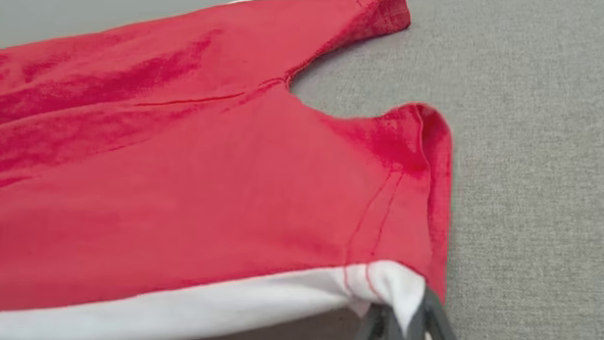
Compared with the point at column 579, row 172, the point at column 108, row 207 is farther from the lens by 1.2 inches.
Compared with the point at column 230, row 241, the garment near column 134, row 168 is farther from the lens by 2.2 inches.
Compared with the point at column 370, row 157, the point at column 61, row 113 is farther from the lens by 2.9 inches.
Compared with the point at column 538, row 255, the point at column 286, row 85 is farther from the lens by 4.9 inches.
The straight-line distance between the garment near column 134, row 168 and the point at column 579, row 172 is 7.5 inches.
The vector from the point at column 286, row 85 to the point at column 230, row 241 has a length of 4.9 inches.
